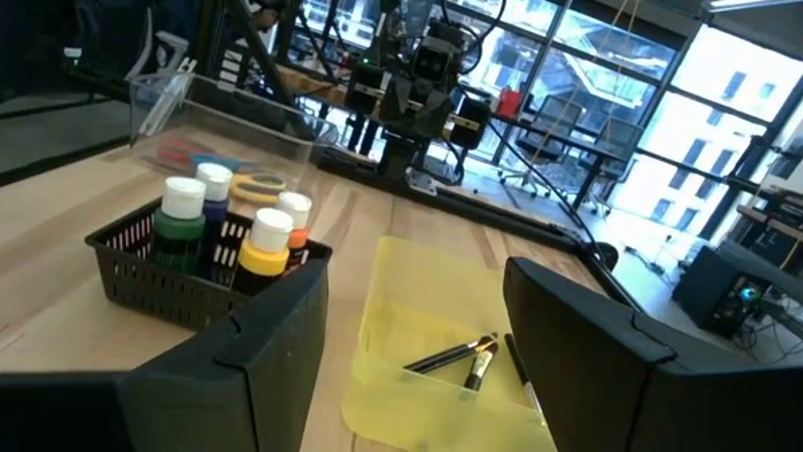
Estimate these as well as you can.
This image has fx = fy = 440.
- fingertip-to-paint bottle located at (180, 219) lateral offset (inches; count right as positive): -6.0
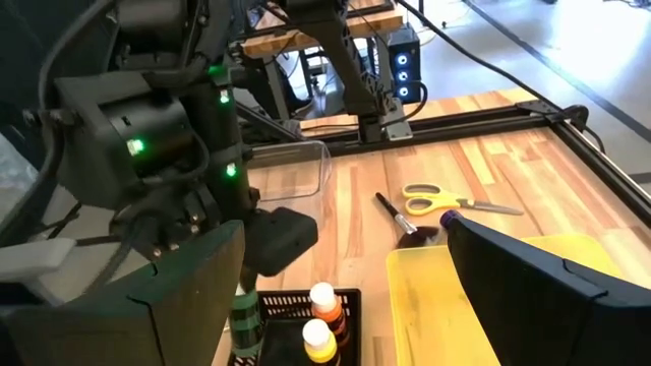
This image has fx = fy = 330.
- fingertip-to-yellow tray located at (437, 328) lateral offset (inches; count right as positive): +5.2
